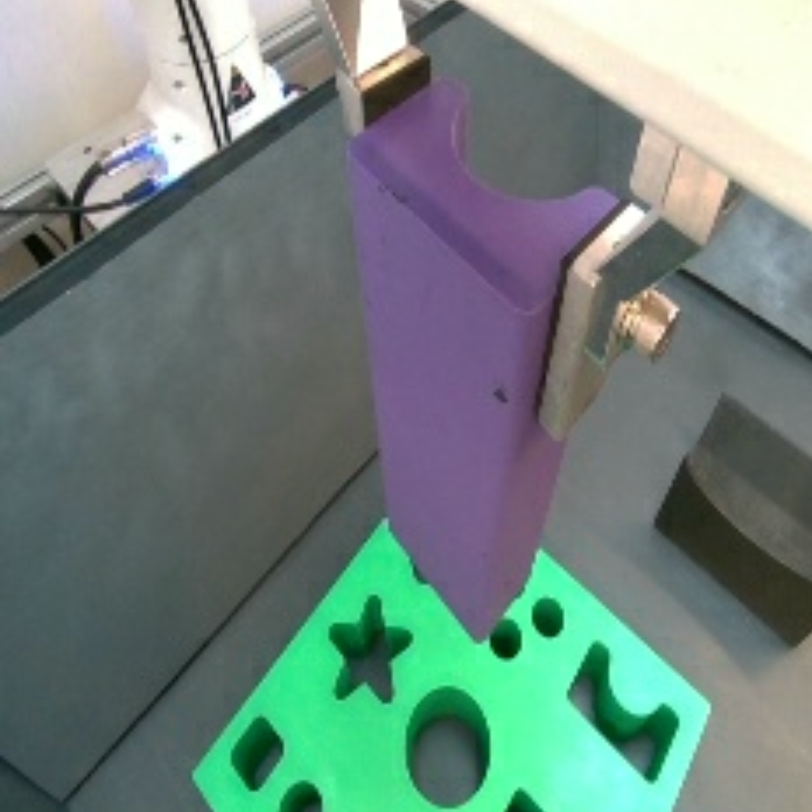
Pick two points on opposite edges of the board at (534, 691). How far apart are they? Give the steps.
Real span ≈ 28.2 cm
Edge pixels: (253, 691), (694, 691)
Span in pixels = 694 - 253 = 441 px
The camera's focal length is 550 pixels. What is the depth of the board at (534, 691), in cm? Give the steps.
Depth = focal length * real span / span in pixels = 550 * 28.2 / 441 = 35.2 cm
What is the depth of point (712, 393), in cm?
51.9
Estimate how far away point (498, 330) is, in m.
0.123
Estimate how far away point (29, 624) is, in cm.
34.7
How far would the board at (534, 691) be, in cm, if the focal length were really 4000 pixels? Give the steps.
Depth = focal length * real span / span in pixels = 4000 * 28.2 / 441 = 255.8 cm
